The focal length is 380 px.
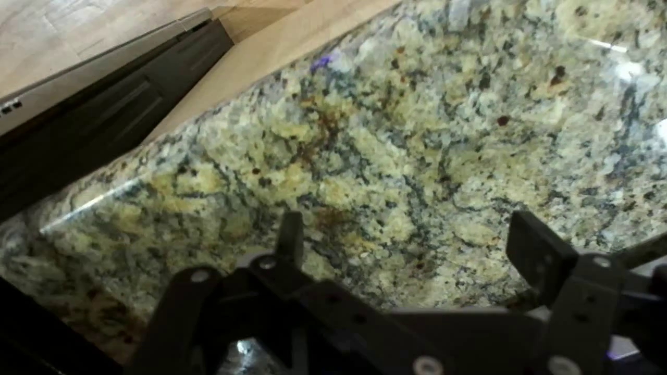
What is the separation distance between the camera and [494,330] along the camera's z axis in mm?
90

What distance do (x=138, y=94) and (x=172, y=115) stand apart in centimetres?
4.8

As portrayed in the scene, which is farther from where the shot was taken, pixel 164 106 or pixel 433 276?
pixel 164 106

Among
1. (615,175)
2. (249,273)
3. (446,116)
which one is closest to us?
(249,273)

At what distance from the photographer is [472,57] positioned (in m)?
0.184

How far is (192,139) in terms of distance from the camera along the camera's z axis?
19.9cm

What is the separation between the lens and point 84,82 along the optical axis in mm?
390

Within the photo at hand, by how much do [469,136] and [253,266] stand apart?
142mm

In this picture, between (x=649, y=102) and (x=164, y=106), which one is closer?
(x=649, y=102)

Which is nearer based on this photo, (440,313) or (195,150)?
(440,313)

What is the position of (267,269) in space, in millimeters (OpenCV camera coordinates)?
(-20, 24, 112)

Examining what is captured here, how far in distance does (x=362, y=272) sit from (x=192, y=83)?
509 mm

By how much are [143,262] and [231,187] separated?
0.258ft

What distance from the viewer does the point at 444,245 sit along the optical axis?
0.242 meters

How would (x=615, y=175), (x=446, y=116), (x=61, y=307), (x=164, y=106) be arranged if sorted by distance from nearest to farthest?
(x=446, y=116) → (x=615, y=175) → (x=61, y=307) → (x=164, y=106)

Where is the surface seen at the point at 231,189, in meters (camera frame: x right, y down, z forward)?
(-0.058, 0.000, 0.212)

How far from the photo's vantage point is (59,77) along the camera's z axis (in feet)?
1.197

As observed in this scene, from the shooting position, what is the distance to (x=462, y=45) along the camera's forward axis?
180 mm

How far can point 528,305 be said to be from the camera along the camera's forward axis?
0.268 meters

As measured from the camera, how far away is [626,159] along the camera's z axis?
217 millimetres

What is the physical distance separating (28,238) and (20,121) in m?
0.140

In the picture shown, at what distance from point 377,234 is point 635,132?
6.00 inches

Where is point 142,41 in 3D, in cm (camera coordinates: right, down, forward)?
(-26.9, -20.4, 53.3)
